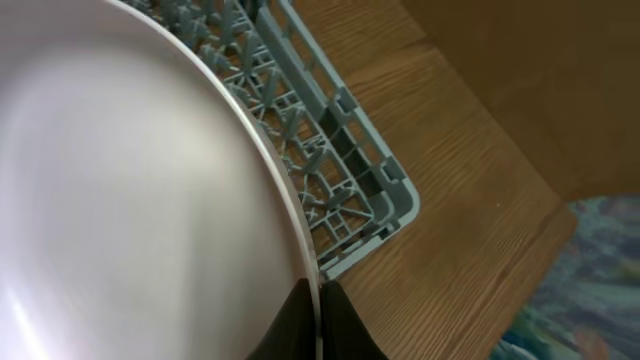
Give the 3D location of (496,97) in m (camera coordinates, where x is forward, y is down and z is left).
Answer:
(0.542, -0.136, -0.301)

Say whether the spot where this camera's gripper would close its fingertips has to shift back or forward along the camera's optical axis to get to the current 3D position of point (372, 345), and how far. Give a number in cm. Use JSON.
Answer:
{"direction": "back", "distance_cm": 3.7}

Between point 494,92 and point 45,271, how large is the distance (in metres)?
0.61

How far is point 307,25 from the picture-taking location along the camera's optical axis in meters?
0.51

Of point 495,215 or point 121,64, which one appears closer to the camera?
point 121,64

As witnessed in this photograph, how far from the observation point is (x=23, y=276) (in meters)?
0.13

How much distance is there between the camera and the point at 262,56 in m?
0.43

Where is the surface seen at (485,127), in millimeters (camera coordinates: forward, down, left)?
(552, -87, -287)

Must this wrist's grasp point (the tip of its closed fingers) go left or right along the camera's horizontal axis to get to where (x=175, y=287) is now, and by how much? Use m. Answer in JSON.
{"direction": "left", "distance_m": 0.053}

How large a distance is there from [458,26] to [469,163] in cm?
22.5

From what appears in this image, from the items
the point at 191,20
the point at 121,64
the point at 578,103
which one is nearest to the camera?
the point at 121,64

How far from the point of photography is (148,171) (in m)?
0.12

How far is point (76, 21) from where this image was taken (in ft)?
0.34

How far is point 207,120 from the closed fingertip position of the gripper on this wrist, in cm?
6.5

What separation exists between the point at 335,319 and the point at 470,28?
1.885 ft

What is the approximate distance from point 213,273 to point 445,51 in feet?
1.91

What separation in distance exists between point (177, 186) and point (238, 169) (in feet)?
0.08

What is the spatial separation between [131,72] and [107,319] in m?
0.10

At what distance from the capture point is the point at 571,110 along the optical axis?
1.532 ft

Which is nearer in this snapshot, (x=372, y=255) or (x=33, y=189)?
(x=33, y=189)

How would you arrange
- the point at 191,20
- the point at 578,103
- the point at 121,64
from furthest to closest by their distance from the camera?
the point at 578,103
the point at 191,20
the point at 121,64

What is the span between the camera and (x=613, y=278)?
564mm

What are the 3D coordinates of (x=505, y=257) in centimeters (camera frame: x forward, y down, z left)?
(48.4, 11.8, -28.2)

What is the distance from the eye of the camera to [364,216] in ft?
1.36

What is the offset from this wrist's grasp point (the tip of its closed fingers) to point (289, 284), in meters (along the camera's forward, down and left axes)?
(0.012, 0.000, 0.009)

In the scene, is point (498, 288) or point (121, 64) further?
point (498, 288)

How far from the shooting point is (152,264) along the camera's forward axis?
0.401 feet
